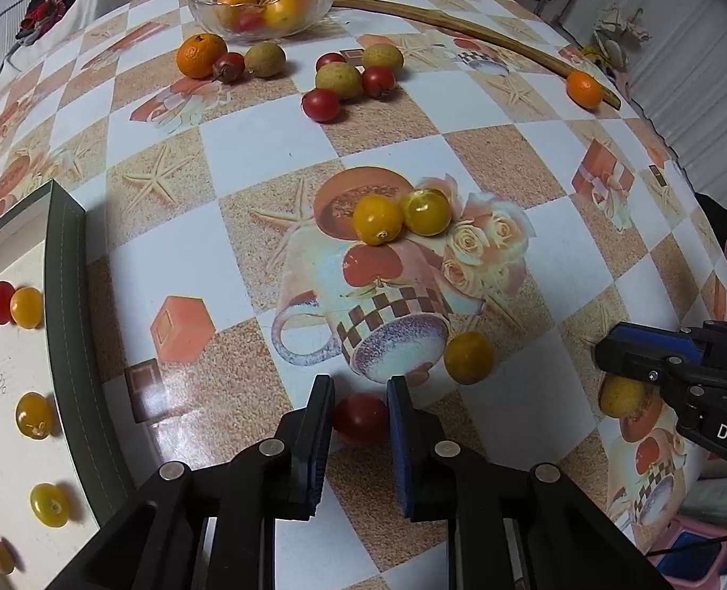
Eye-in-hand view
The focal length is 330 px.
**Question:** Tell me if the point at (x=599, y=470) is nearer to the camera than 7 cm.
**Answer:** no

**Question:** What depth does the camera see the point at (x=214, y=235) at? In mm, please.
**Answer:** about 140 mm

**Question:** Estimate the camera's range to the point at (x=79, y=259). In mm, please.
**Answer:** about 124 mm

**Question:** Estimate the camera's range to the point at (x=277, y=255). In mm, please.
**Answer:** about 141 mm

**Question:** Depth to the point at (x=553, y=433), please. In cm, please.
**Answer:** about 13.1 cm

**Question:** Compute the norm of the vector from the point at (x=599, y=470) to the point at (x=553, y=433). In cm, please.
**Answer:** about 4.6 cm

